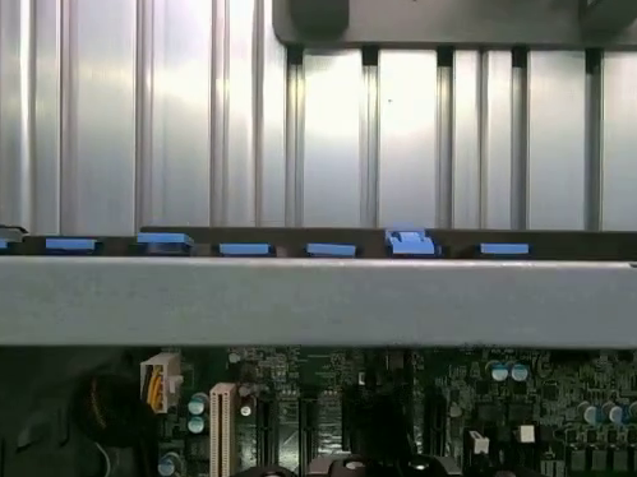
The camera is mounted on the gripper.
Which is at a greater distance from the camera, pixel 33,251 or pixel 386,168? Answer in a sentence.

My answer is pixel 386,168.

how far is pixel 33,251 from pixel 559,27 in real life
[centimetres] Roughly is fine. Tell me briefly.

Around 26 centimeters, point to point.

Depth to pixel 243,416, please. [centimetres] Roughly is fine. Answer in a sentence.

It's 24 centimeters away.

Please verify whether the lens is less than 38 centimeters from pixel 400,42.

yep

